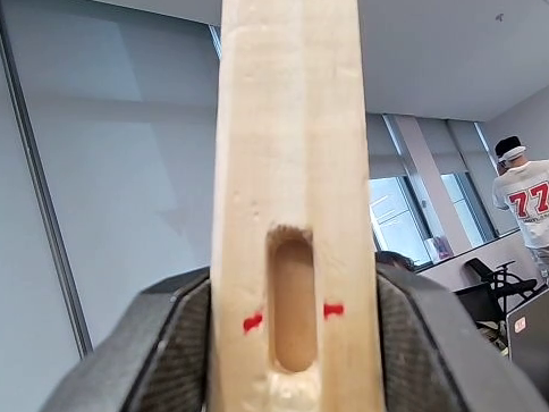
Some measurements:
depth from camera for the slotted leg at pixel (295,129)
9.1 cm

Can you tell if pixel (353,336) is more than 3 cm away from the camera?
Yes

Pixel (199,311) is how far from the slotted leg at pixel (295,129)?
5.1 cm

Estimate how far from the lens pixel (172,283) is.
7.6 cm

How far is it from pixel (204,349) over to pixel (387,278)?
4.3 cm

